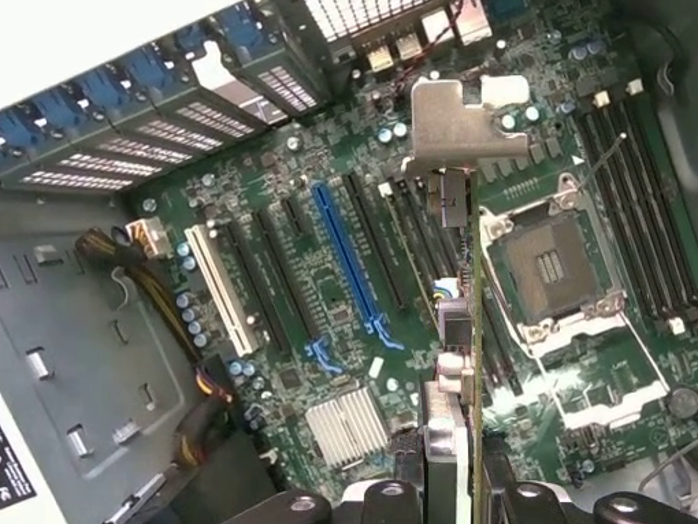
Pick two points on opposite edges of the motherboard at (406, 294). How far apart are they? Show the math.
Physical size ≈ 30.6 cm
Opposite edges: (228, 372), (675, 178)
Apparent size = √((675 − 228)² + (372 − 178)²) = 487 px
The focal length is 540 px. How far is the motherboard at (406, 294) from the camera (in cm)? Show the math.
Depth = focal length × physical size / apparent size = 540 × 30.6 / 487 = 33.9 cm
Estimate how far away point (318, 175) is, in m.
0.335
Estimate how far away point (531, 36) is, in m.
0.321
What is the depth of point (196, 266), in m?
0.340
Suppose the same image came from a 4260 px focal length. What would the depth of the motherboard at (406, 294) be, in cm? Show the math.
Depth = focal length × physical size / apparent size = 4260 × 30.6 / 487 = 267.7 cm
